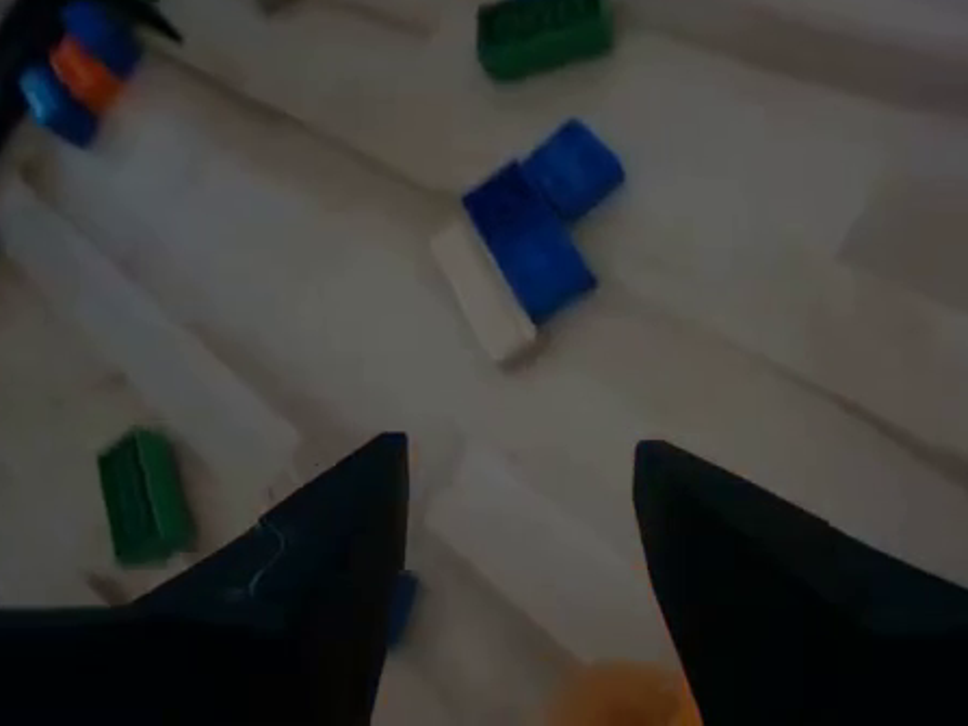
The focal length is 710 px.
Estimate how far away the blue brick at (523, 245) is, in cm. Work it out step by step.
Real size ≈ 3.2 cm
Endpoints: (497, 260), (562, 223)
Size in the image = √((562 - 497)² + (260 - 223)²) = 75 px
Depth = focal length × real size / size in the image = 710 × 3.2 / 75 = 30.3 cm
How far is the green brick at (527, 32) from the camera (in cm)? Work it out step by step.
Real size ≈ 6.3 cm
Endpoints: (480, 46), (607, 9)
Size in the image = √((607 - 480)² + (46 - 9)²) = 132 px
Depth = focal length × real size / size in the image = 710 × 6.3 / 132 = 33.9 cm
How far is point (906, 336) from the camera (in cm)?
25.0
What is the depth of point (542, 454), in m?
0.294
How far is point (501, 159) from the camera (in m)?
0.348
